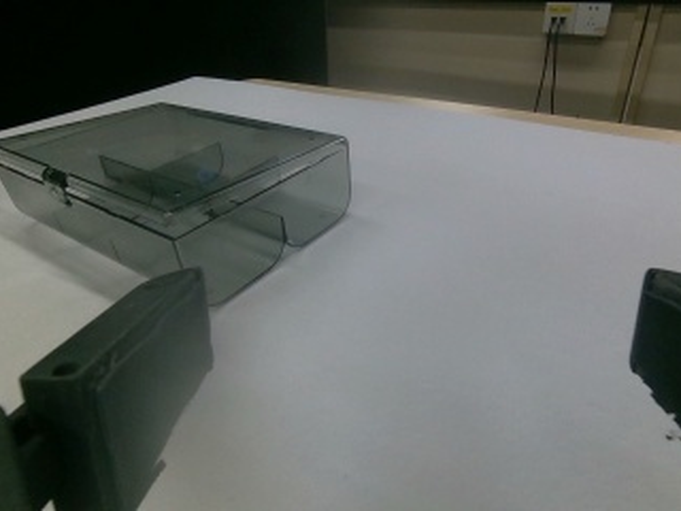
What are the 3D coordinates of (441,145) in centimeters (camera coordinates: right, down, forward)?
(8.5, -9.2, 38.2)

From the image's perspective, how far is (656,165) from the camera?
1.041 feet

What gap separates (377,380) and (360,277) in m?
0.068

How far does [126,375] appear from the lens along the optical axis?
0.217ft

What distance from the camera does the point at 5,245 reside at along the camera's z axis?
297 mm

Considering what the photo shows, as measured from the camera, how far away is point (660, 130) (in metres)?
0.434

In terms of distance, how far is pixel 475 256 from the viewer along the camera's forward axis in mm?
243

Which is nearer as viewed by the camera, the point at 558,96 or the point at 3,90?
the point at 3,90

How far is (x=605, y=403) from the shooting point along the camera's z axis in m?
0.160

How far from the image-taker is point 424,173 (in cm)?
33.7

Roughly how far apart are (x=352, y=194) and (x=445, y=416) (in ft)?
0.606

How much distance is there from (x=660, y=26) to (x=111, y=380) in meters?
1.554

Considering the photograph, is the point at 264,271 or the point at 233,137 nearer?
the point at 264,271

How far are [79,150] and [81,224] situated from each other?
0.063 meters

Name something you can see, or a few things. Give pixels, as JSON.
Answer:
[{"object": "wall socket", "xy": [575, 18]}]

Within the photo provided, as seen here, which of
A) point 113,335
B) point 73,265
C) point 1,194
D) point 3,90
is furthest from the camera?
point 3,90

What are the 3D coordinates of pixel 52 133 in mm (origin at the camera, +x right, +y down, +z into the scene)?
(-177, -76, 299)

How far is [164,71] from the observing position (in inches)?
38.26
